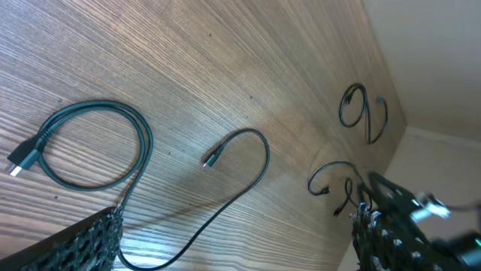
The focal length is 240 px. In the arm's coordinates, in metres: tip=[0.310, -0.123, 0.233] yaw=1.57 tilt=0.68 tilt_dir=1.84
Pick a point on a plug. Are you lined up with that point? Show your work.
Plug: pixel (24, 156)
Spot straight below the gripper: (108, 115)
Gap right in the picture ≈ -0.080 m
Gap up in the picture ≈ -0.027 m
Picture right, in the arm's axes = (cos(yaw), sin(yaw)) = (cos(1.57), sin(1.57)) = (0.001, 1.000)
Picture up, in the arm's axes = (-sin(yaw), cos(yaw)) = (-1.000, 0.001)
Move = gap right × picture right + gap up × picture up = -0.080 × (0.001, 1.000) + (-0.027) × (-1.000, 0.001) = (0.027, -0.080) m
New position = tip + move = (0.310, -0.123) + (0.027, -0.080) = (0.337, -0.203) m
Length of the move = √(0.027² + (-0.080)²) = 0.084 m
Lined up (within 0.02 m)? 0.084 ≥ 0.02, so no
